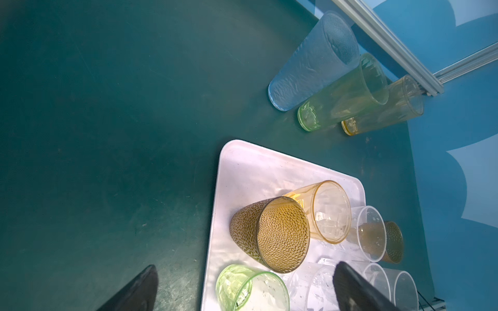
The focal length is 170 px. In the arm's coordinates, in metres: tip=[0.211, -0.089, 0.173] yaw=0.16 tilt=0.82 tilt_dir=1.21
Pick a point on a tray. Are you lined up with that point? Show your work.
Tray: at (258, 173)
Spot straight below the gripper: (186, 238)
Offset right in the image ≈ 0.113 m
Offset up in the image ≈ 0.092 m
Image right, in the arm's axes = (cos(yaw), sin(yaw)) = (cos(0.16), sin(0.16)) = (0.987, 0.159)
Image up, in the arm's axes = (-sin(yaw), cos(yaw)) = (-0.159, 0.987)
Move = offset right × image right + offset up × image up = 0.113 × (0.987, 0.159) + 0.092 × (-0.159, 0.987) = (0.097, 0.109) m
New position = tip + move = (0.211, -0.089) + (0.097, 0.109) = (0.308, 0.020) m
Length of the move = √(0.097² + 0.109²) = 0.146 m
Lined up (within 0.02 m)? 0.146 ≥ 0.02, so no
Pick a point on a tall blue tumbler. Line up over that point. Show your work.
Tall blue tumbler: at (325, 56)
Spot straight below the gripper: (186, 238)
Offset right in the image ≈ 0.143 m
Offset up in the image ≈ 0.223 m
Image right, in the arm's axes = (cos(yaw), sin(yaw)) = (cos(0.16), sin(0.16)) = (0.987, 0.159)
Image up, in the arm's axes = (-sin(yaw), cos(yaw)) = (-0.159, 0.987)
Move = offset right × image right + offset up × image up = 0.143 × (0.987, 0.159) + 0.223 × (-0.159, 0.987) = (0.106, 0.243) m
New position = tip + move = (0.211, -0.089) + (0.106, 0.243) = (0.317, 0.154) m
Length of the move = √(0.106² + 0.243²) = 0.265 m
Lined up already (within 0.02 m)? 0.265 ≥ 0.02, so no
